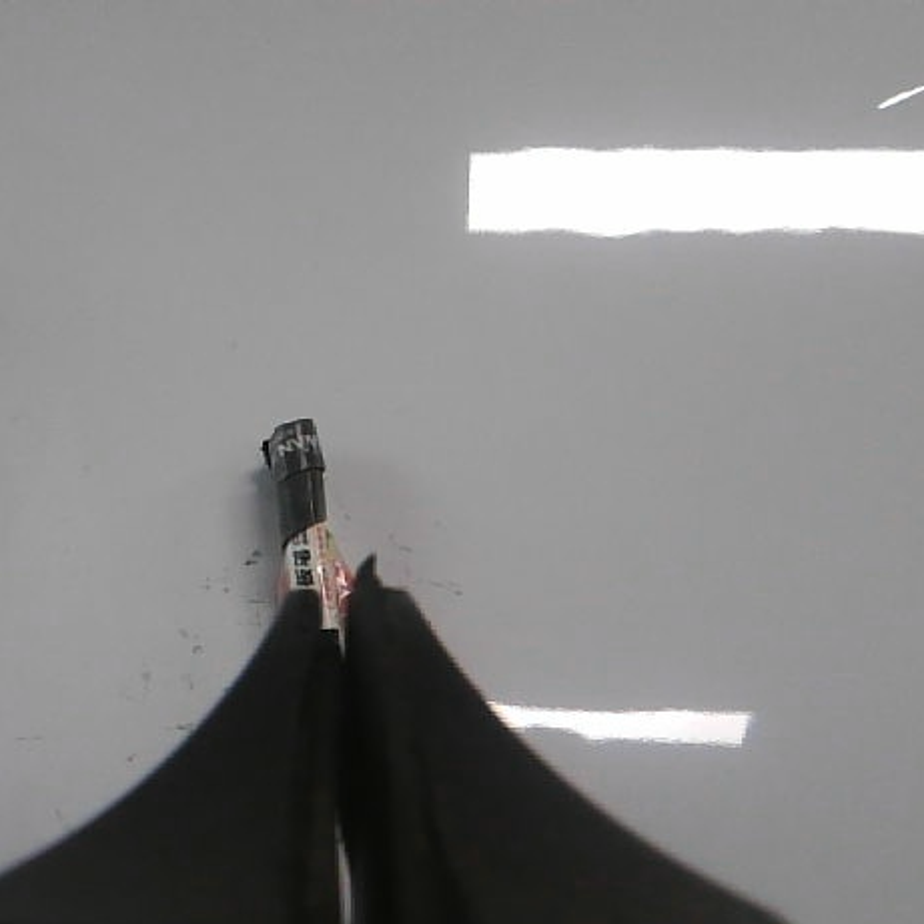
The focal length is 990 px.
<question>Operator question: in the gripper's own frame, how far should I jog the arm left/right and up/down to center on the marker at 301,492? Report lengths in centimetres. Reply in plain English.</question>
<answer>To line the gripper up with the marker at 301,492 in its own frame, it should move 1.5 centimetres left and 7.1 centimetres down.</answer>
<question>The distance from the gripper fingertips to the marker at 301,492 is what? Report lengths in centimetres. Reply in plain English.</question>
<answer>The straight-line distance between the gripper tips and the marker at 301,492 is 24.4 centimetres.</answer>
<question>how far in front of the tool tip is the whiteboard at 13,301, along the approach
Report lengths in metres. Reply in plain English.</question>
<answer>The axial distance from the jaws to the whiteboard at 13,301 is 0.304 metres.</answer>
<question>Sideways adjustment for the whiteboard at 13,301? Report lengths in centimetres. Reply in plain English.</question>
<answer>Laterally, the whiteboard at 13,301 lies away from the gripper tips by 13.4 centimetres left.</answer>
